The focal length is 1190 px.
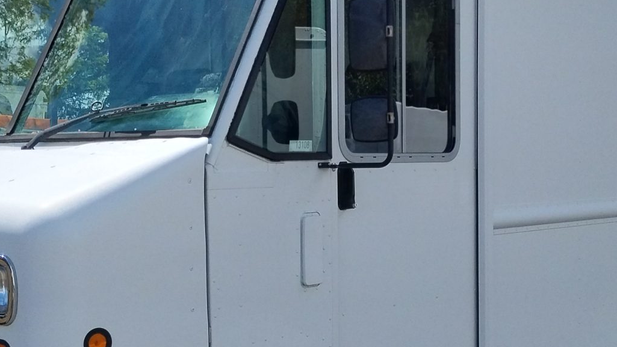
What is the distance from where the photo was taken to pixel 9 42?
16.7 ft

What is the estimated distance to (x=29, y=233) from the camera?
12.3 ft

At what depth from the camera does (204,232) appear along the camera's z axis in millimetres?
4165

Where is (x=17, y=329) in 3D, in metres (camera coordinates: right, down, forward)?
(-0.92, 0.50, 3.77)

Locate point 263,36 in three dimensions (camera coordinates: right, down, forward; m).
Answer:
(-0.16, -0.50, 4.37)

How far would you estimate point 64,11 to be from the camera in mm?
4976

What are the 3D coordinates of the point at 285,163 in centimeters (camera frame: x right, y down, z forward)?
(-9, -4, 448)

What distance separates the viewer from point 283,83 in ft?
14.7

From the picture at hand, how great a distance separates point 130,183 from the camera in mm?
3931

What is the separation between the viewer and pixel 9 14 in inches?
205

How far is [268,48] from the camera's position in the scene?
4396mm

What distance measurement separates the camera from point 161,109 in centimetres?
442
